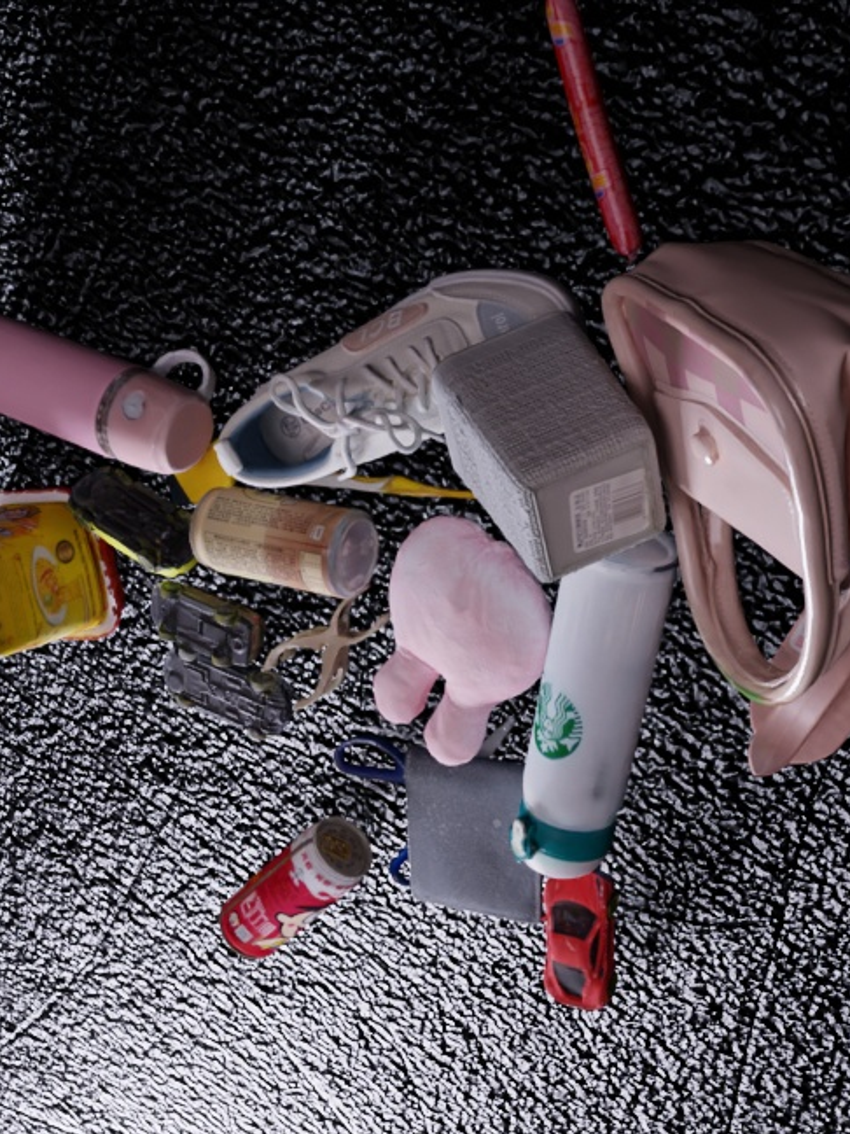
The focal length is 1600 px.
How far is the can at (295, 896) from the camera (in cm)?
116.6
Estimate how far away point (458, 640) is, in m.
0.988
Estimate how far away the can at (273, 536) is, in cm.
105.3
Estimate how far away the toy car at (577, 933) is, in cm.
106.5
